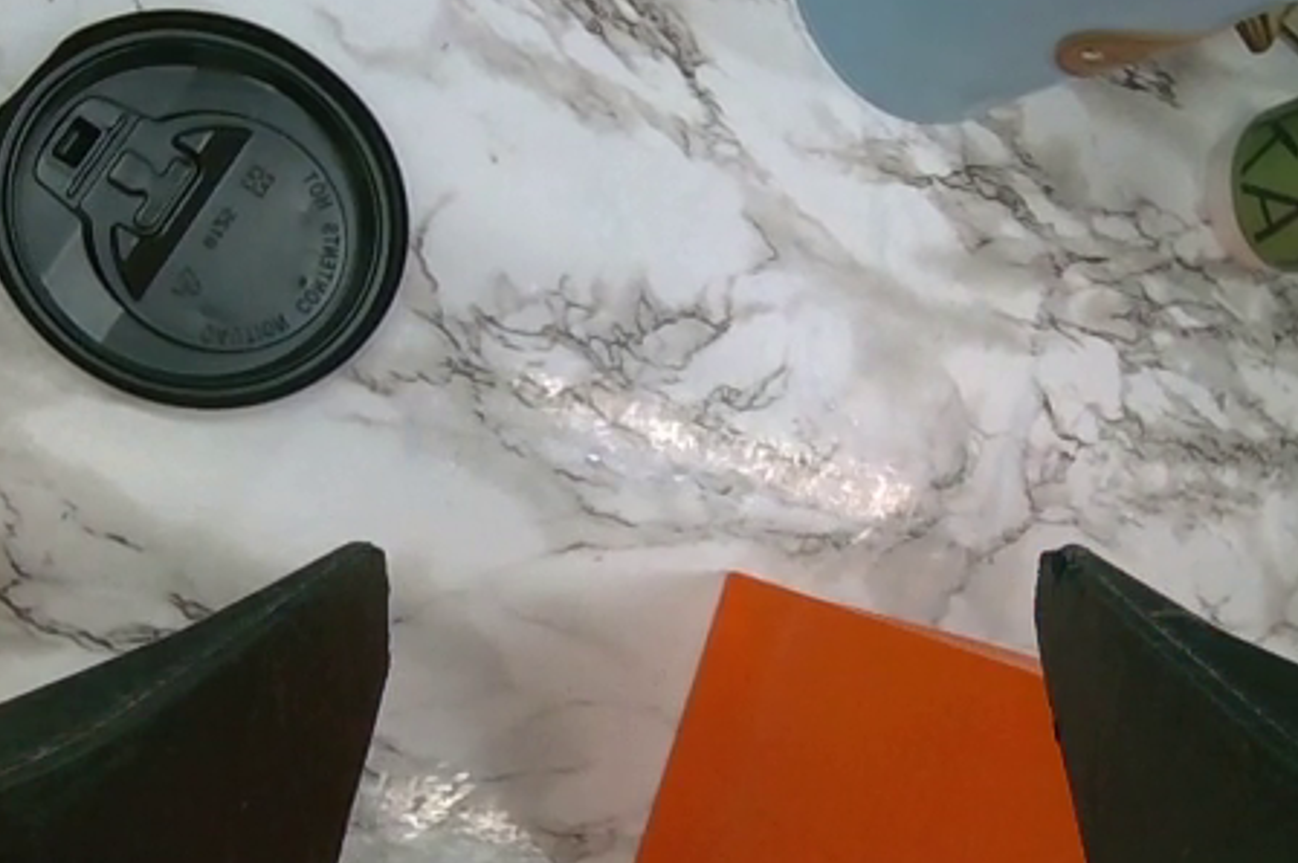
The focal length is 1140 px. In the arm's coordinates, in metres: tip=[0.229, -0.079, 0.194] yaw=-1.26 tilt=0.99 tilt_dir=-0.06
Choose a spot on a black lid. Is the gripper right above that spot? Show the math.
Black lid: at (195, 198)
Going straight down, the gripper lands at: (418, 515)
Gap right in the picture ≈ -0.057 m
Gap up in the picture ≈ 0.079 m
Picture right, in the arm's axes = (cos(yaw), sin(yaw)) = (cos(-1.26), sin(-1.26)) = (0.306, -0.952)
Picture up, in the arm's axes = (-sin(yaw), cos(yaw)) = (0.952, 0.306)
Move = gap right * picture right + gap up * picture up = -0.057 * (0.306, -0.952) + 0.079 * (0.952, 0.306) = (0.058, 0.078) m
New position = tip + move = (0.229, -0.079) + (0.058, 0.078) = (0.287, -0.001) m
Length of the move = sqrt(0.058^2 + 0.078^2) = 0.097 m
Lined up (within 0.02 m)? 0.097 >= 0.02, so no
